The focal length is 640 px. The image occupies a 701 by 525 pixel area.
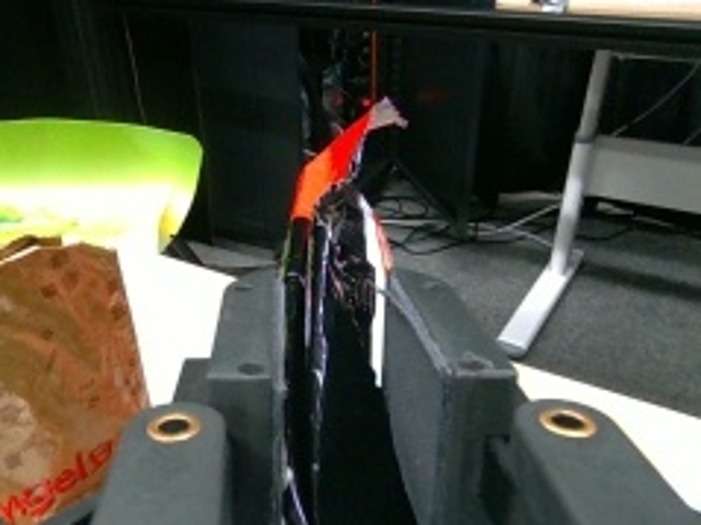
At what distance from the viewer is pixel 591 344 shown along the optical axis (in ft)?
4.817

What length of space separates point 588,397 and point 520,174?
66.61 inches

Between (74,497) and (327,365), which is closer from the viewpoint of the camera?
(327,365)

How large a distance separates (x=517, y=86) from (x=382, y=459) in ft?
6.389

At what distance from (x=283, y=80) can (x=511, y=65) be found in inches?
29.29

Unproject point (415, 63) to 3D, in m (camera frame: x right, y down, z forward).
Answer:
(0.171, -0.547, 1.793)

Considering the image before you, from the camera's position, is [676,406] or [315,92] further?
[315,92]

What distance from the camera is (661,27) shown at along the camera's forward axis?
2.905ft

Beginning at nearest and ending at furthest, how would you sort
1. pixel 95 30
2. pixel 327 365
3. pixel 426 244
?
pixel 327 365 → pixel 95 30 → pixel 426 244

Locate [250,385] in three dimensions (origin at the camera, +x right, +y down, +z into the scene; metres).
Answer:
(-0.012, 0.014, 0.073)

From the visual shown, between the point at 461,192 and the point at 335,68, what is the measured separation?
48.7 cm

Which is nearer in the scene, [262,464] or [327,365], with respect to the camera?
[262,464]

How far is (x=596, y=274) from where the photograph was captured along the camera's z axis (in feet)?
5.624

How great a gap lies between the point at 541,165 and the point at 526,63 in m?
0.310

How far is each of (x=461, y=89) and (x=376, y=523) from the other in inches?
62.58

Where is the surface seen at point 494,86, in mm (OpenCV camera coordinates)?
(388, -483, 1818)

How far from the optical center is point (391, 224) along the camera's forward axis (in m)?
1.932

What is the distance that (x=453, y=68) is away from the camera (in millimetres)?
1603

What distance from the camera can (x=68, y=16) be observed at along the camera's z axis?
4.111ft

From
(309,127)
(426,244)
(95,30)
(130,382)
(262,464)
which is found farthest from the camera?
(426,244)

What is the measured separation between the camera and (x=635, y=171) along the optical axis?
60.59 inches

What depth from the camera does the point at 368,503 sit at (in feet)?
0.301

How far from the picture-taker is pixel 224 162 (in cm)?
161.2
